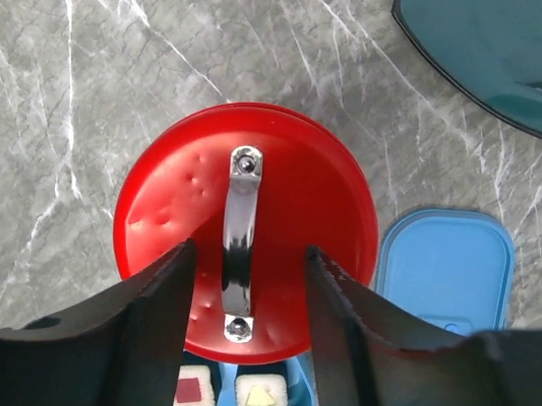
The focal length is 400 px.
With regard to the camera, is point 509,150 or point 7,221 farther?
point 7,221

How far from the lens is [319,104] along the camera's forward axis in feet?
0.97

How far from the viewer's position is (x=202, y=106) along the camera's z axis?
0.984ft

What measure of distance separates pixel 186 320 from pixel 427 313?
241 millimetres

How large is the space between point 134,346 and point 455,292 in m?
0.29

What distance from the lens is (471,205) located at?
0.30m

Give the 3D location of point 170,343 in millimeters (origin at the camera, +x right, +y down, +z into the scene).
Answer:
(-28, 40, 111)

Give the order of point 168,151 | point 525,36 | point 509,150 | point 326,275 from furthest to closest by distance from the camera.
point 509,150 → point 525,36 → point 168,151 → point 326,275

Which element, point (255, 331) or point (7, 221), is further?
point (7, 221)

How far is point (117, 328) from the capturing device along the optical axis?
7.4 cm

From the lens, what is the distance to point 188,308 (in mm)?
136

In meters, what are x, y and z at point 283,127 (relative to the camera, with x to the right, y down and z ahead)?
(0.004, -0.028, 0.147)

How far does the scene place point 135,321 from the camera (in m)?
0.08

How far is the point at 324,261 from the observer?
123mm

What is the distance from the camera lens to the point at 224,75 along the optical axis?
29.6 centimetres

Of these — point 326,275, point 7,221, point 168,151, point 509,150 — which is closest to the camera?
point 326,275

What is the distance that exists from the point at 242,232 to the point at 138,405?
0.199 ft

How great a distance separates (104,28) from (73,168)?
109 millimetres

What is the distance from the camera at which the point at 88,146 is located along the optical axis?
1.011 feet

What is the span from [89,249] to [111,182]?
0.06m

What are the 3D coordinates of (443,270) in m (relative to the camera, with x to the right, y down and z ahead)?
(0.133, 0.052, 0.307)

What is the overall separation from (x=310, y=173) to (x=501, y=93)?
20.1 centimetres

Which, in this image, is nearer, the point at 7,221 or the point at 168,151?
the point at 168,151
